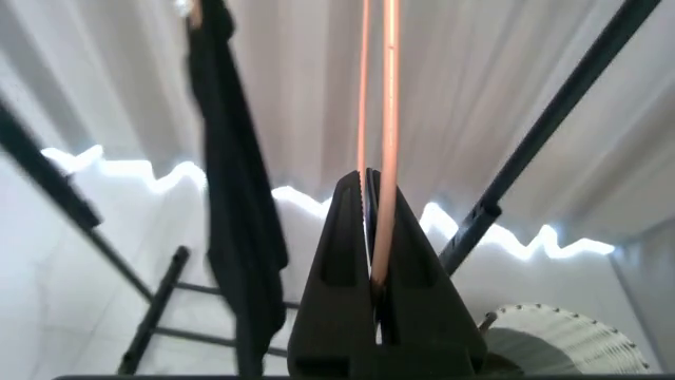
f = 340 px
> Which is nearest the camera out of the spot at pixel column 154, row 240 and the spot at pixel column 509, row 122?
In the depth comparison of the spot at pixel column 154, row 240 and the spot at pixel column 509, row 122, the closer one is the spot at pixel column 509, row 122.
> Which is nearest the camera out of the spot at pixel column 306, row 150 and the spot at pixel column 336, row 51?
In the depth comparison of the spot at pixel column 306, row 150 and the spot at pixel column 336, row 51, the closer one is the spot at pixel column 336, row 51.
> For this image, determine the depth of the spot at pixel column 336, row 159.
The distance between the lens and the spot at pixel column 336, row 159 is 46.5 inches.
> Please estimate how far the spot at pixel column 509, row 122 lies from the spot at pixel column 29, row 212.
A string stretched from the spot at pixel column 509, row 122 to the spot at pixel column 29, row 212 would measure 62.8 inches.
